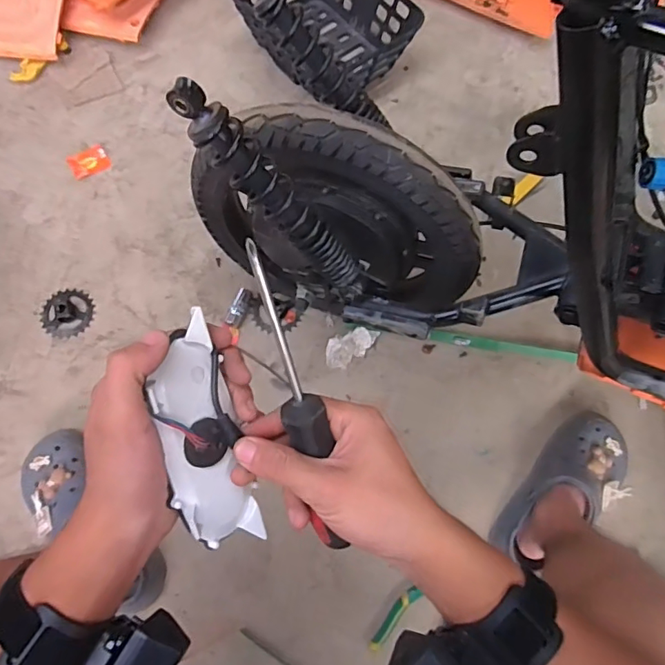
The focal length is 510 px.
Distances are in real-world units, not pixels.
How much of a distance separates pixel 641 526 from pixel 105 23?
139.0 cm

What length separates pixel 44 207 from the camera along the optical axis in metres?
0.953

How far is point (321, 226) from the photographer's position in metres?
0.524

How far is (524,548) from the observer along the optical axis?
734 millimetres

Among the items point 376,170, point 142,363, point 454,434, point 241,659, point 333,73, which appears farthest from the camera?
point 454,434

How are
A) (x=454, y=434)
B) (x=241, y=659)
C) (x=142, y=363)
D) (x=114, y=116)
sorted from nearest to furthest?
(x=142, y=363) → (x=241, y=659) → (x=454, y=434) → (x=114, y=116)

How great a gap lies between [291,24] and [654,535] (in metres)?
0.882

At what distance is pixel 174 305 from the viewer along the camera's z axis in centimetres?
88.4

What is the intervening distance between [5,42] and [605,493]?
1429 millimetres

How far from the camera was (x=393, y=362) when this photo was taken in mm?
862

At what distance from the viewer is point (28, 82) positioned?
1066 millimetres

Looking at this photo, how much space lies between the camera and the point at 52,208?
0.954m

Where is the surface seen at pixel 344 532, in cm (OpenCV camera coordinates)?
(0.7, 11.0, 28.1)

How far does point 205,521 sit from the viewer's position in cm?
31.4

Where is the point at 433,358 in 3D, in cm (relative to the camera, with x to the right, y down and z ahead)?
(17.3, 4.4, 86.9)

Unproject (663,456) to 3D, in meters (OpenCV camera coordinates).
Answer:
(0.541, 0.202, 0.830)

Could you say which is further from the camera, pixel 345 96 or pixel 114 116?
pixel 114 116

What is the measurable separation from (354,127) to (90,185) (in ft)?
2.197

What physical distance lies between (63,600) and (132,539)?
1.69 inches

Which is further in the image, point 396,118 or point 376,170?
point 396,118

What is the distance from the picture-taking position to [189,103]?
1.381ft

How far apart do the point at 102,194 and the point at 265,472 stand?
2.825ft
